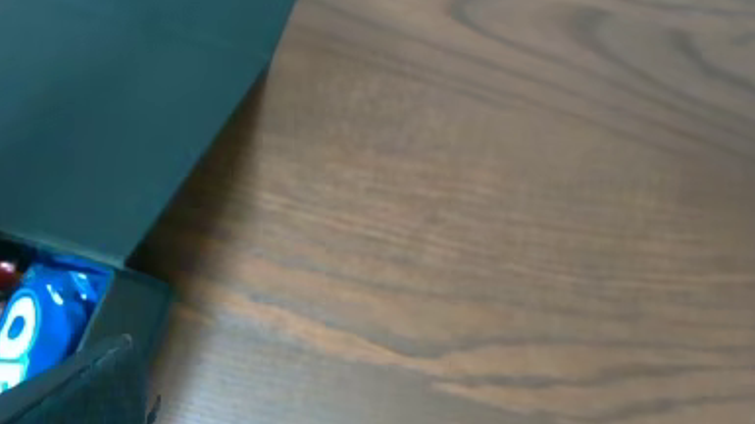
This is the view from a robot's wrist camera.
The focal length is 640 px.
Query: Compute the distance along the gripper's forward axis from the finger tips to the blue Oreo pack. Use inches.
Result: 7.1 in.
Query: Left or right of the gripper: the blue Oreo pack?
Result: Left.
